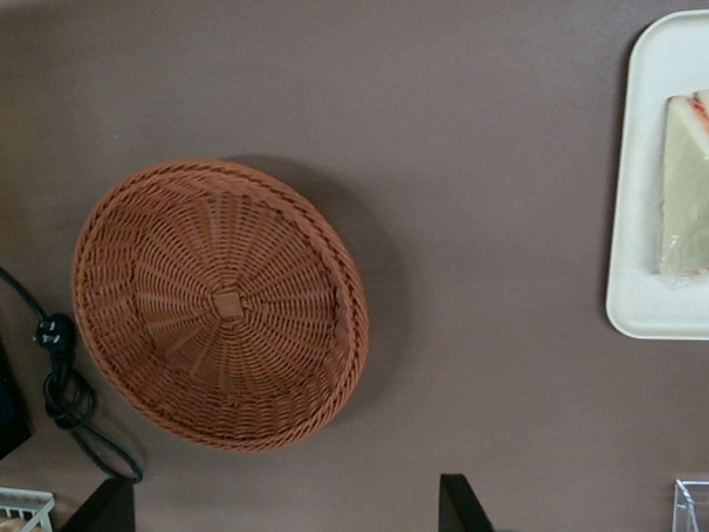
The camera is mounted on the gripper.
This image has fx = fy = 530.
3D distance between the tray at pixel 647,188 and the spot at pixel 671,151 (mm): 33
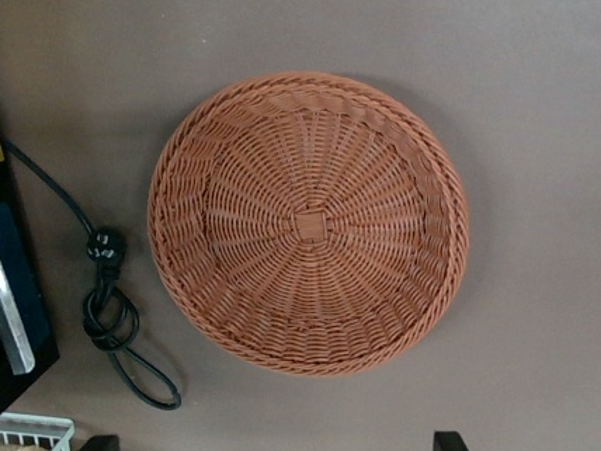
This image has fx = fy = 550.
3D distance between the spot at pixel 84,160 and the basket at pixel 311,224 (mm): 236
